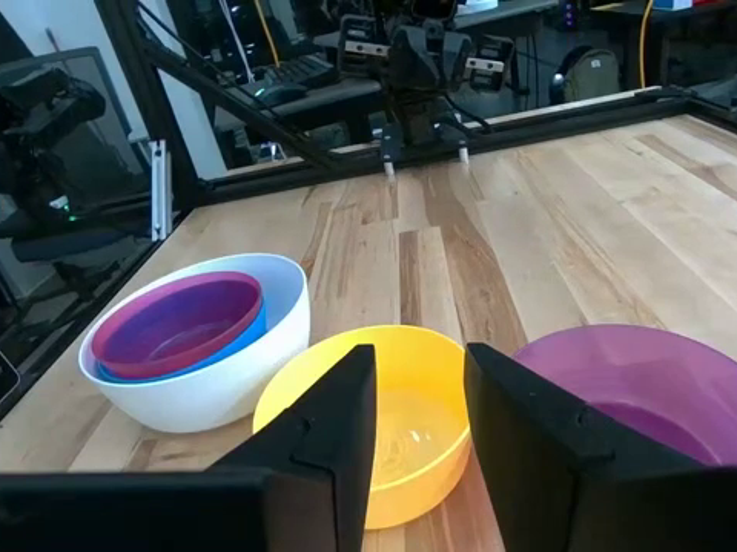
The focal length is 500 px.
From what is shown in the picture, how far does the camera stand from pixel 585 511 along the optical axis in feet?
0.19

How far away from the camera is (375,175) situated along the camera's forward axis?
716 mm

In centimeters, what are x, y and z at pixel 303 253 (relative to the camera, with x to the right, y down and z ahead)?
(-6.9, -2.4, 53.6)

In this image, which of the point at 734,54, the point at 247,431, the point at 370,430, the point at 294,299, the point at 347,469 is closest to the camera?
the point at 347,469

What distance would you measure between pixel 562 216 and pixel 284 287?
286 millimetres

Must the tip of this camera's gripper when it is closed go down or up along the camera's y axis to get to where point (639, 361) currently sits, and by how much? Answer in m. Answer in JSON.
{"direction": "down", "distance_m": 0.027}

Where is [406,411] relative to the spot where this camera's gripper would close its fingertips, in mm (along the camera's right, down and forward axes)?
(10, 61, 185)

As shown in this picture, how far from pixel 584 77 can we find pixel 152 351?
2866 mm

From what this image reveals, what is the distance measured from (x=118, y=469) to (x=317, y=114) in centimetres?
85.8

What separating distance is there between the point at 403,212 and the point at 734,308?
339 mm

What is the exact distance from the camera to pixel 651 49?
2.29 metres

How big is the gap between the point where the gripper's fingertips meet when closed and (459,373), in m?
0.17

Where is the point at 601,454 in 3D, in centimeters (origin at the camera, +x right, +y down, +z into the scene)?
(2.8, 2.2, 5.9)

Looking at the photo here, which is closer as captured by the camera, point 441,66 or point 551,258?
point 551,258

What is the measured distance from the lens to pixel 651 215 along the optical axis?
0.46m

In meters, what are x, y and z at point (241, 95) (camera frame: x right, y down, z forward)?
(-0.180, -0.257, 0.712)

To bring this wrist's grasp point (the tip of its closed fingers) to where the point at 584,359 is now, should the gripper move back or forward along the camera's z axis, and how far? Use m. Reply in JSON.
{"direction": "forward", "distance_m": 0.163}

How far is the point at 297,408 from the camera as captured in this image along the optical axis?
7.4 centimetres

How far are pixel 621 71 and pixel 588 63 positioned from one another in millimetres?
167

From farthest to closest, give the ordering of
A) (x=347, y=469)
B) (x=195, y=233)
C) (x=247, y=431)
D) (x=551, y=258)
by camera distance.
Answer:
(x=195, y=233), (x=551, y=258), (x=247, y=431), (x=347, y=469)

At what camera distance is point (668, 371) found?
0.25 meters

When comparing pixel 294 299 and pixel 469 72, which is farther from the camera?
pixel 469 72

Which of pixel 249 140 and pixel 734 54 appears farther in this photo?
pixel 734 54

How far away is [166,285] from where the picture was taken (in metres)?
0.40

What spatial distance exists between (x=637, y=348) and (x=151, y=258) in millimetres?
544

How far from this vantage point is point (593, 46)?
8.502 ft

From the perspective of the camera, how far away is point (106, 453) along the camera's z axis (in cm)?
32.7
